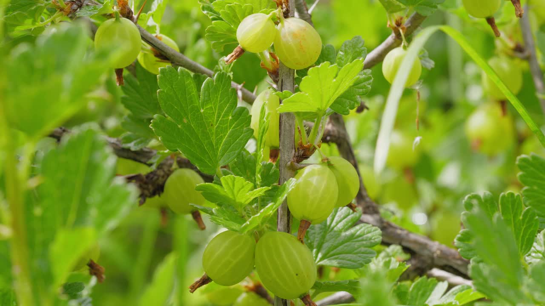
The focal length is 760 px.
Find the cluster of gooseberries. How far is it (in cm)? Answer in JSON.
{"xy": [282, 38], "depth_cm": 21.1}
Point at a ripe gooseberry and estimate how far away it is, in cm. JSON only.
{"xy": [284, 265], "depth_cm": 20.0}
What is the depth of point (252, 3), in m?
0.23
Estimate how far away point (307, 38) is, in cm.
20.9
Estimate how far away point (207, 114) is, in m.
0.22
